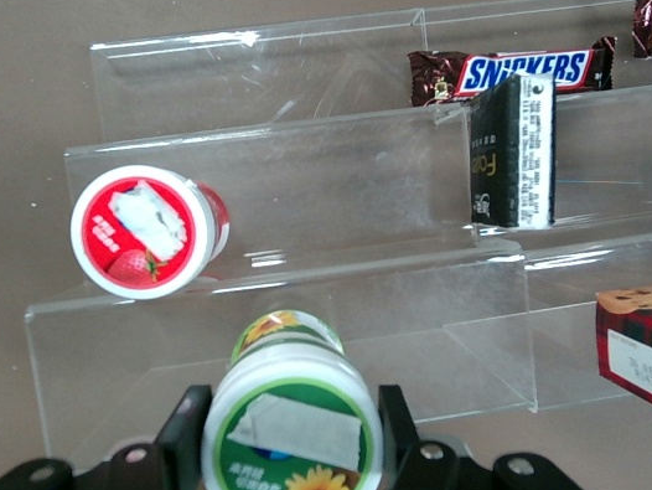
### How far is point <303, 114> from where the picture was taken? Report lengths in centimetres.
36.2 cm

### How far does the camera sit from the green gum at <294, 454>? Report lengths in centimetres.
13.2 cm

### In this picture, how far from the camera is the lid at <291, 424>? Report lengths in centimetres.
13.2 cm

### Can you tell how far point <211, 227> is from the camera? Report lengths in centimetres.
20.4 cm

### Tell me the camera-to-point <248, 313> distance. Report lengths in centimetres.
22.3 cm

